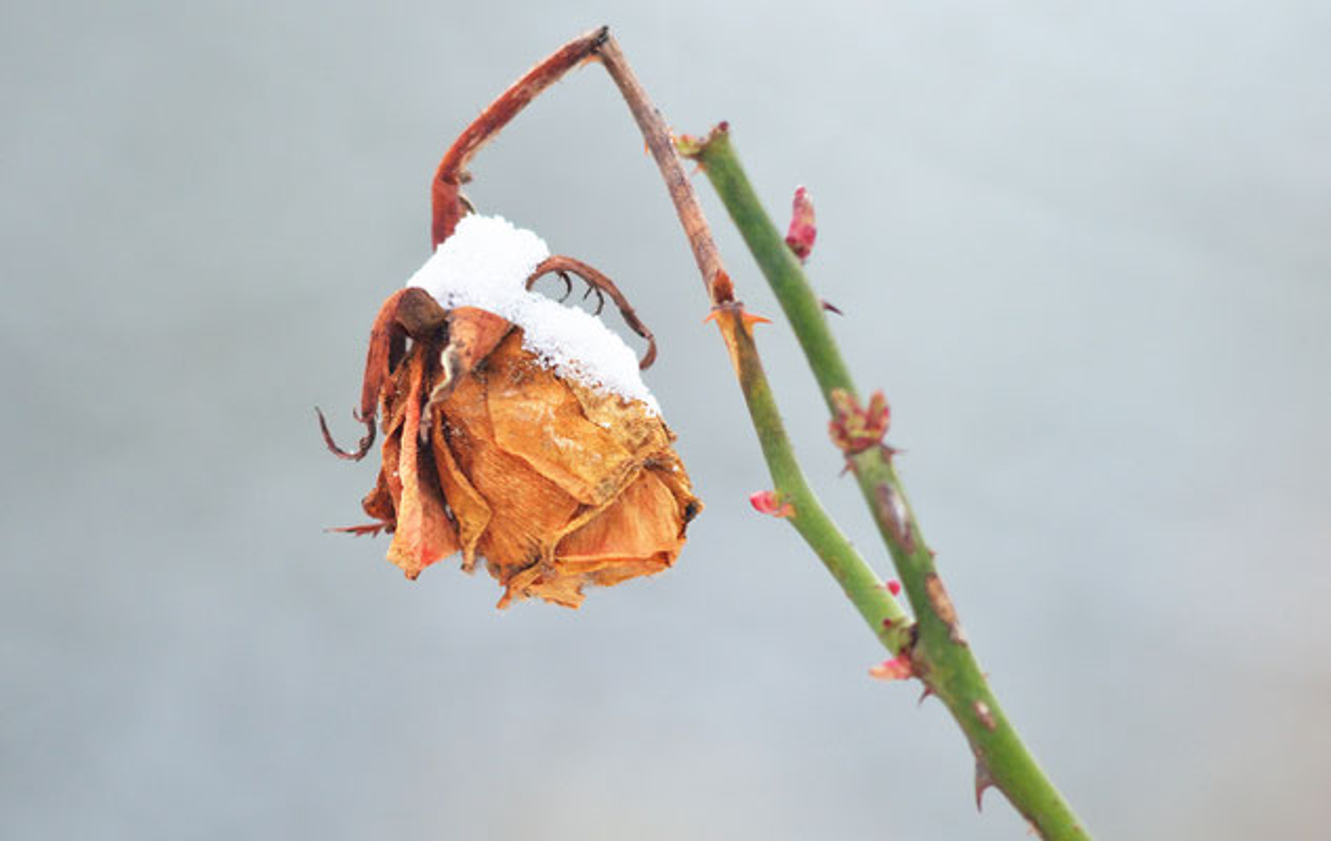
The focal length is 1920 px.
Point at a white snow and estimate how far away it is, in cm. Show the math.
Pixel: (541, 318)
Opposite edges: (444, 240), (659, 406)
Size in pixels = √((659 − 444)² + (406 − 240)²) = 272 px
Real size ≈ 3.0 cm
Depth = focal length × real size / size in pixels = 1920 × 3.0 / 272 = 21.2 cm
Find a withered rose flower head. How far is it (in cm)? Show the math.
Pixel: (518, 425)
Opposite edges: (425, 265), (606, 585)
Size in pixels = √((606 − 425)² + (585 − 265)²) = 368 px
Real size ≈ 4.0 cm
Depth = focal length × real size / size in pixels = 1920 × 4.0 / 368 = 20.9 cm
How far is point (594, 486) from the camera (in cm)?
20.6
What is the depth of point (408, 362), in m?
0.21
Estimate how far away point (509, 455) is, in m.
0.21
